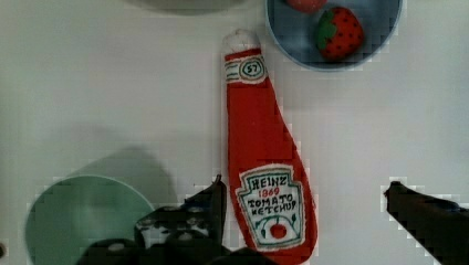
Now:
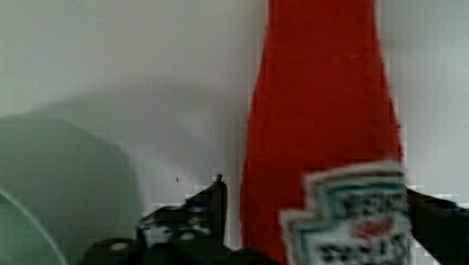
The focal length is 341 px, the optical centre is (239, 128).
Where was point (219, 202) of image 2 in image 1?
on the gripper
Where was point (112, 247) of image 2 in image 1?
on the gripper
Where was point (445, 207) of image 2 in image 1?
on the gripper
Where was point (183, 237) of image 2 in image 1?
on the gripper
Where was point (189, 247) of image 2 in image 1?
on the gripper
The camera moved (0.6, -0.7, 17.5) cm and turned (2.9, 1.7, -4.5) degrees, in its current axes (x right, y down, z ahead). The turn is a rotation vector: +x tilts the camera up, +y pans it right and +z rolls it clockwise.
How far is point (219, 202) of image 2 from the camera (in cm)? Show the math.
Same point in image 1: it moves with the camera, so can't triangulate
Estimated depth ~ 13.1 cm
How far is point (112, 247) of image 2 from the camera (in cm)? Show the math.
Same point in image 1: it moves with the camera, so can't triangulate
Estimated depth ~ 9.6 cm
